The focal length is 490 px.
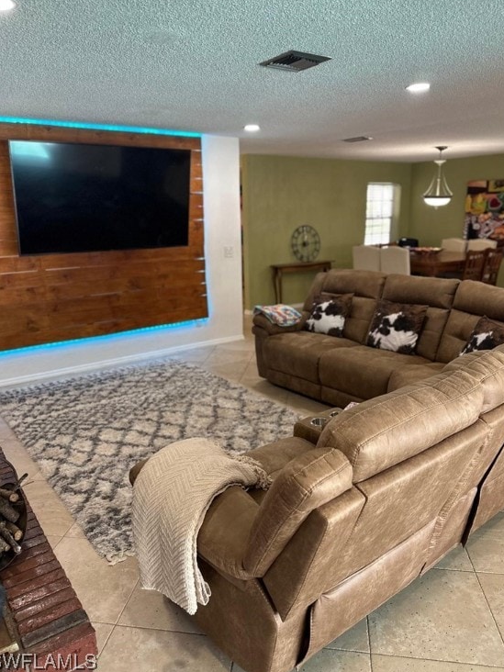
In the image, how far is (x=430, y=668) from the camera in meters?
1.76

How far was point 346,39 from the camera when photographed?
2243mm

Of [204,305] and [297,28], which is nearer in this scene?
[297,28]

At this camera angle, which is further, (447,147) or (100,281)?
(447,147)

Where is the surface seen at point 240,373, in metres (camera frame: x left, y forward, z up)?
(0.11, 4.95, -0.37)

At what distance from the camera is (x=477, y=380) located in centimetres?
171

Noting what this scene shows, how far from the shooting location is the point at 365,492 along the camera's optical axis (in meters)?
1.34

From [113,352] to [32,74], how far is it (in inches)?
118

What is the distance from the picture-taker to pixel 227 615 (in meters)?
1.65

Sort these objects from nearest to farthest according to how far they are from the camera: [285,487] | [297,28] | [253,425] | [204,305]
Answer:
[285,487]
[297,28]
[253,425]
[204,305]

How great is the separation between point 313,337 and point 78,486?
2.35 meters

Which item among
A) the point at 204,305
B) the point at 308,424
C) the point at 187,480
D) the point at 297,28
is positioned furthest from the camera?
the point at 204,305

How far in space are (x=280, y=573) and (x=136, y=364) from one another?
4058 mm

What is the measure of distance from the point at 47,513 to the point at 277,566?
179 centimetres

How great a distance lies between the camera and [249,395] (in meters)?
4.32

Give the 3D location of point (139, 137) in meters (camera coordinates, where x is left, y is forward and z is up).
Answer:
(1.12, 4.85, 1.96)

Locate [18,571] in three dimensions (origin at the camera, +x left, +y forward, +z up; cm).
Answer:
(75, 159, -76)

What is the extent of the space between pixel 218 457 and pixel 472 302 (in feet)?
8.68

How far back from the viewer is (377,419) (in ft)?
4.64

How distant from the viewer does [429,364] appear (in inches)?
145

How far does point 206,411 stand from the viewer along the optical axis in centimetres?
397

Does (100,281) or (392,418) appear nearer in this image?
(392,418)

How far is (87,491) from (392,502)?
6.60 feet
